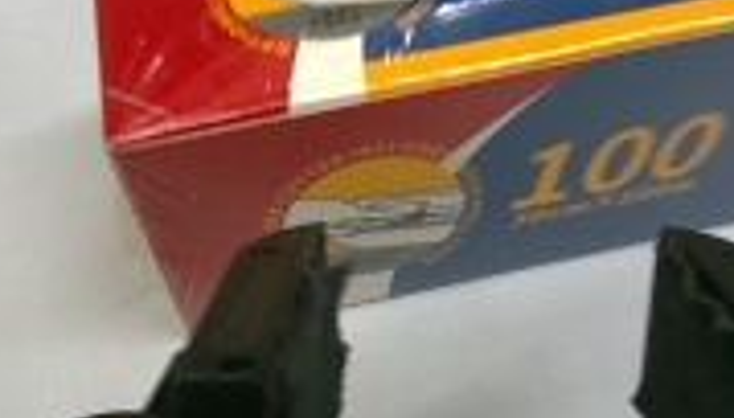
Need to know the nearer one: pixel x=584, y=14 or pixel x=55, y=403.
pixel x=584, y=14
